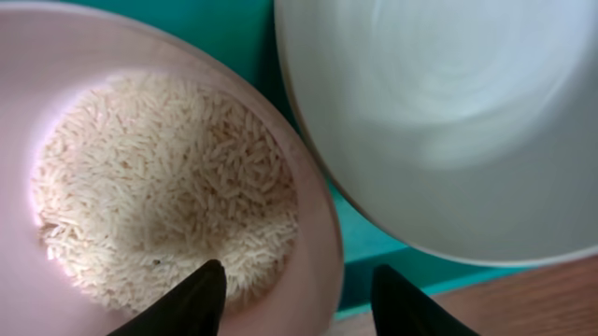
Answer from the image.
Q: If you read the photo like a line of English text, does the big white plate at 443,88 come after or before the middle?
A: after
Q: If the photo were flipped horizontally, which side would the big white plate at 443,88 be on, left or right?
A: left
